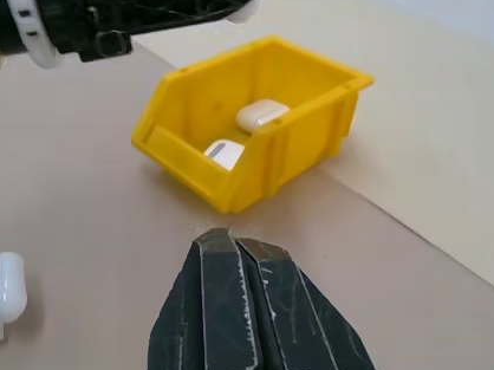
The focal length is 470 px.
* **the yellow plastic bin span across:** 14.4 centimeters.
